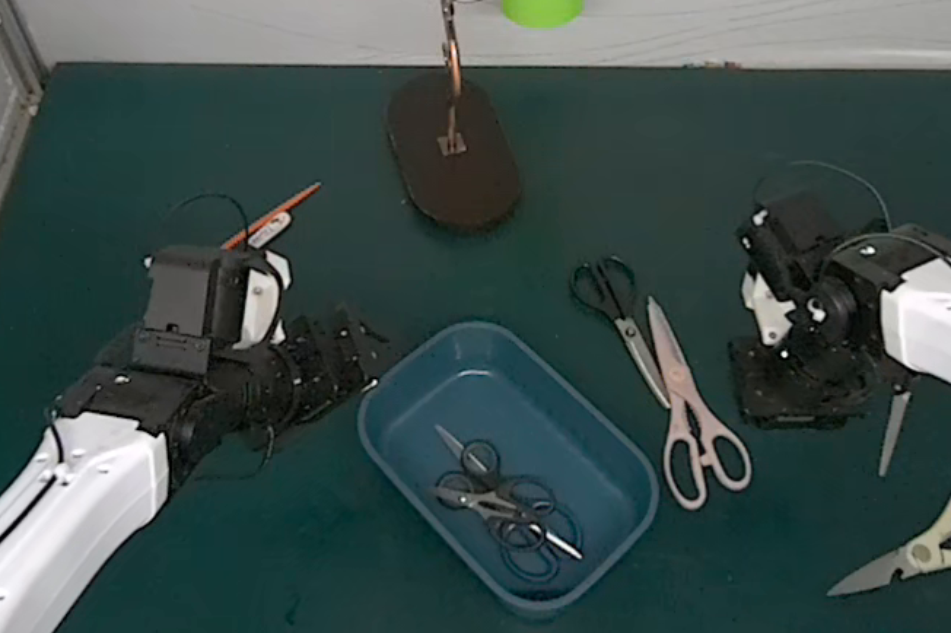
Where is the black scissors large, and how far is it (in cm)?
(603, 279), 104.8 cm
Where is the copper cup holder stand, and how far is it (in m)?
(454, 145), 1.147 m
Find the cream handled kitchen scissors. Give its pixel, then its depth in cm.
(874, 575), 86.7 cm
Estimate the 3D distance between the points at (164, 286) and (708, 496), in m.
0.501
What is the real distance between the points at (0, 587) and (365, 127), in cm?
71.4
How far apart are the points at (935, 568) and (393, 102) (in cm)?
69.6
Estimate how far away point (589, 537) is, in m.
0.885
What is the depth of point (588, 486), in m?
0.915
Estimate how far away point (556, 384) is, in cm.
91.3
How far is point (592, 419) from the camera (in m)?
0.894
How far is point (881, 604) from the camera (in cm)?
86.3
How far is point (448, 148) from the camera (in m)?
1.146
